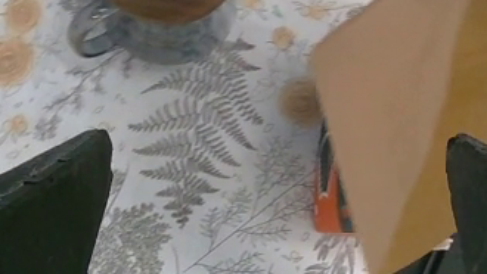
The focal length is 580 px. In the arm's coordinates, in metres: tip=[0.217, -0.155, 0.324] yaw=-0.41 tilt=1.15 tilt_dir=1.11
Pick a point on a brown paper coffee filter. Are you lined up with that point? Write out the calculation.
Brown paper coffee filter: pixel (436, 64)
Where the gripper would land if lowered straight down: (232, 207)
Error right in the image ≈ 0.056 m
Error up in the image ≈ 0.034 m
Image right, in the arm's axes = (cos(yaw), sin(yaw)) = (cos(-0.41), sin(-0.41)) = (0.917, -0.399)
Image up, in the arm's axes = (-sin(yaw), cos(yaw)) = (0.399, 0.917)
Move = error right × image right + error up × image up = 0.056 × (0.917, -0.399) + 0.034 × (0.399, 0.917) = (0.065, 0.009) m
Target = tip + move = (0.217, -0.155) + (0.065, 0.009) = (0.282, -0.146) m
Distance to move = √(0.065² + 0.009²) = 0.066 m
Lined up (within 0.02 m)? 0.066 ≥ 0.02, so no
